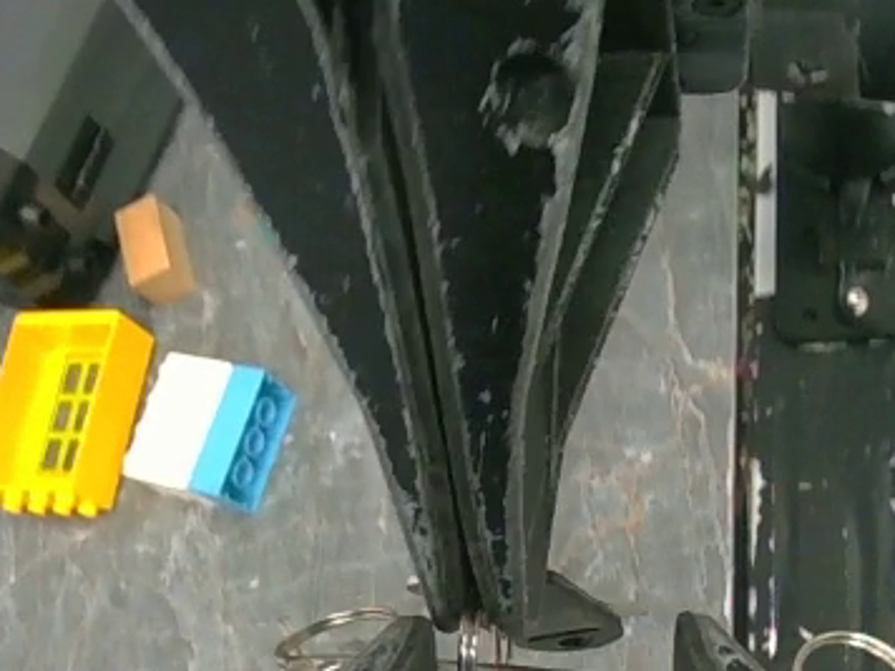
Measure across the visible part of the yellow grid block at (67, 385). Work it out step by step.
Real span ~ 10.6 cm
Edges: (35, 515), (87, 310)
Apparent span = sqrt((87 - 35)**2 + (515 - 310)**2) = 211 px
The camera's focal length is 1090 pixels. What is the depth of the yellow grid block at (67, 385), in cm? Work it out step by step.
Depth = focal length * real span / apparent span = 1090 * 10.6 / 211 = 54.8 cm
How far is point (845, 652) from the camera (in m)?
0.427
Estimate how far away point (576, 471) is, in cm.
48.3
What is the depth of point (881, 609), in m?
0.427
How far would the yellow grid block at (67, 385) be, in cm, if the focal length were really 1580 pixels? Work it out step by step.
Depth = focal length * real span / apparent span = 1580 * 10.6 / 211 = 79.4 cm
